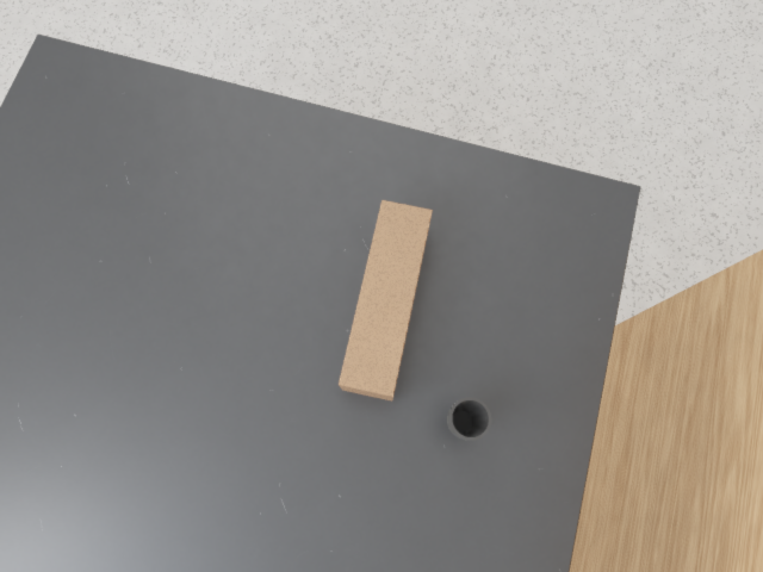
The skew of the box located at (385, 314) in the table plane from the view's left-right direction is 78 degrees.
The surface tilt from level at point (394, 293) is 0 degrees.
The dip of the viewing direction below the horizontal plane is 75 degrees.
